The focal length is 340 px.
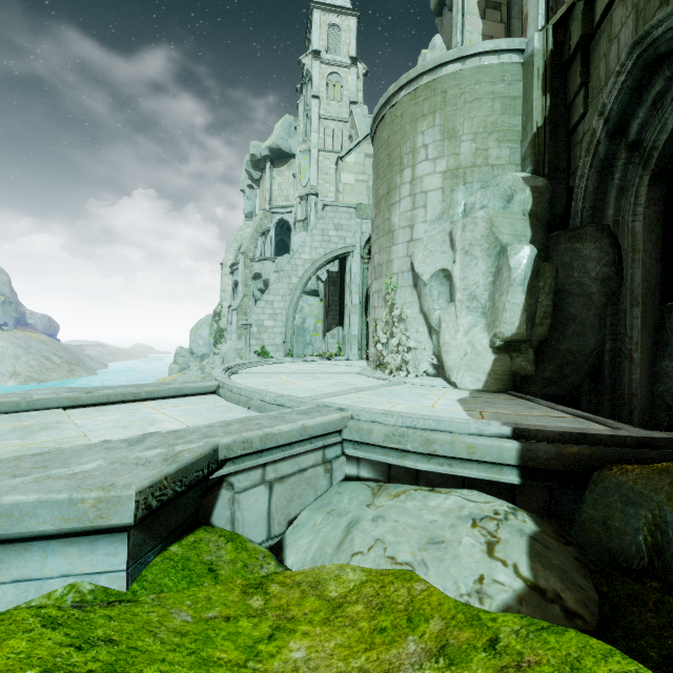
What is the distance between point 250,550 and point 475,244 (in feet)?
21.6

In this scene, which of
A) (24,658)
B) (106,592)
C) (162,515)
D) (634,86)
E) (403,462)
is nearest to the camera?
(24,658)

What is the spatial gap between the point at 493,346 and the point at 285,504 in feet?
17.0

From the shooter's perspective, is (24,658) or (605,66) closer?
(24,658)

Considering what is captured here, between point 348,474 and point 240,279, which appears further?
point 240,279

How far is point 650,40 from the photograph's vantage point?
4.74 metres

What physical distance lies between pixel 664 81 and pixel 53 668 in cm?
856

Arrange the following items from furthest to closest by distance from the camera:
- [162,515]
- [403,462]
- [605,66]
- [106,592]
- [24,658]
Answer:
[605,66] → [403,462] → [162,515] → [106,592] → [24,658]

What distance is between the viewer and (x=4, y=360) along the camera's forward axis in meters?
39.4

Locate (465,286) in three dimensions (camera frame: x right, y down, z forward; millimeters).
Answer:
(2719, -1054, 7102)

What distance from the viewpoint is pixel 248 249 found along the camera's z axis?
128ft

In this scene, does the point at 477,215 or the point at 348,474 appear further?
the point at 477,215

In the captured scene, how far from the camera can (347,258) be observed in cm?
1681

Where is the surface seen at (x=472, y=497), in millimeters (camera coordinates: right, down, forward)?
(1373, 1627, 3393)

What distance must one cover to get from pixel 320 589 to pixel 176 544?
1.23m

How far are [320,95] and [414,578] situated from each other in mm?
43829

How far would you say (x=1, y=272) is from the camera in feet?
174

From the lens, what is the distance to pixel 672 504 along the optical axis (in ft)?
8.45

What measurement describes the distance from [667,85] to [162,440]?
8.25 m

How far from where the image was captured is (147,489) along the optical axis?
2162 millimetres

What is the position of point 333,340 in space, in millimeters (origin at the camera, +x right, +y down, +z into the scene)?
(-160, 224, 20438)

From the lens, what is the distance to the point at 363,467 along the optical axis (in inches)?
164

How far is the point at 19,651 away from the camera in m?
1.17
